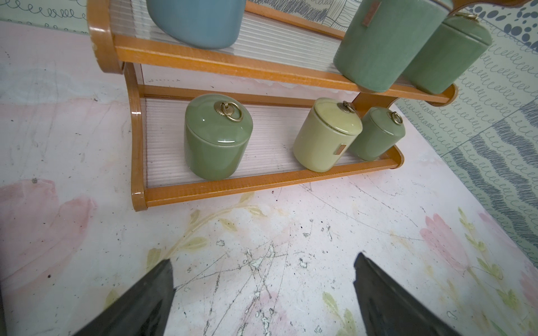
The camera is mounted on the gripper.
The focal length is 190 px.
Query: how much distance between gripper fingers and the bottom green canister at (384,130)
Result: 32.8 cm
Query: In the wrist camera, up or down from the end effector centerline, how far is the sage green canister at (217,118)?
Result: 3.9 cm up
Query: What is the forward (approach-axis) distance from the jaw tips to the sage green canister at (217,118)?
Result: 13.1 cm
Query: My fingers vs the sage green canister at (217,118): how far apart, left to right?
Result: 4.9 cm to the left
